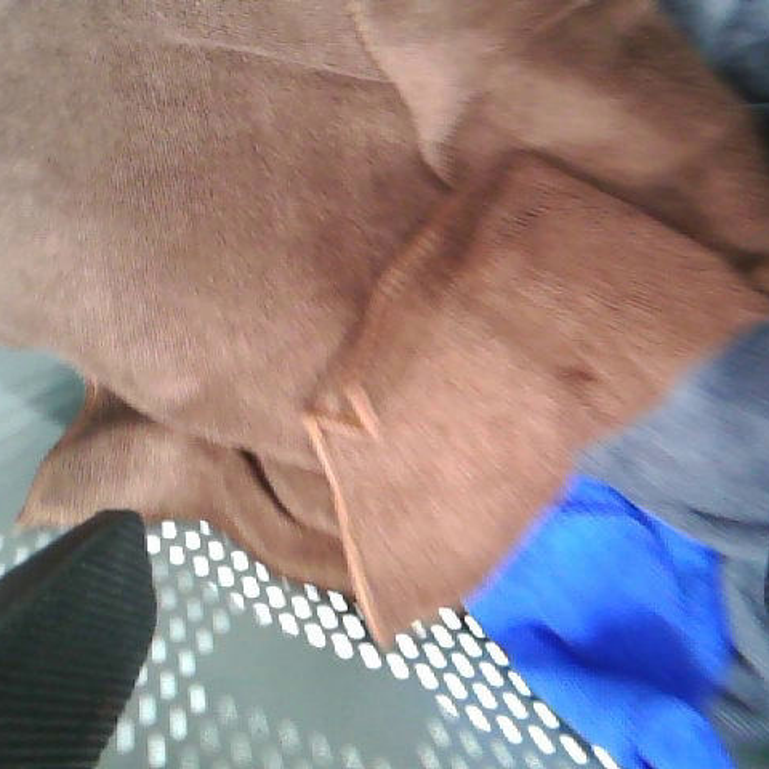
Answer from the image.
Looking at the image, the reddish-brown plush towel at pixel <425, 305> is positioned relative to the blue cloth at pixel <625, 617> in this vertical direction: up.
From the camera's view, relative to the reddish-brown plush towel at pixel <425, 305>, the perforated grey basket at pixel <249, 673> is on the left.
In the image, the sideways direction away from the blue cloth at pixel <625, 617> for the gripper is left.
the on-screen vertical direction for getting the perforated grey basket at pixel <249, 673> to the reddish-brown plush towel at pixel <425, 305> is up
